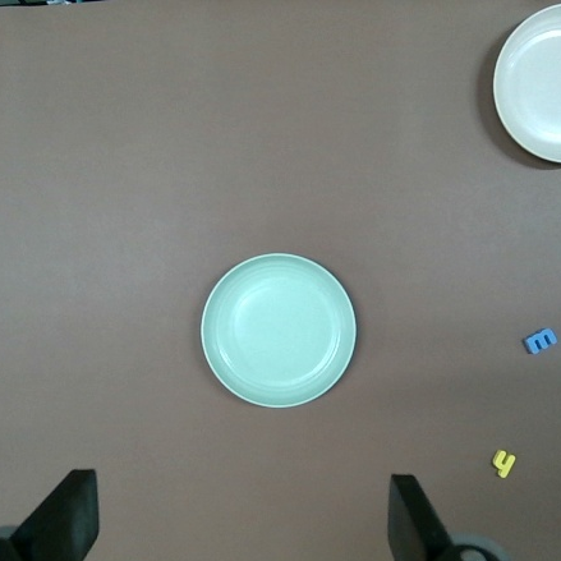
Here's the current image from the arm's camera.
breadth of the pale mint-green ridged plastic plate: 0.200m
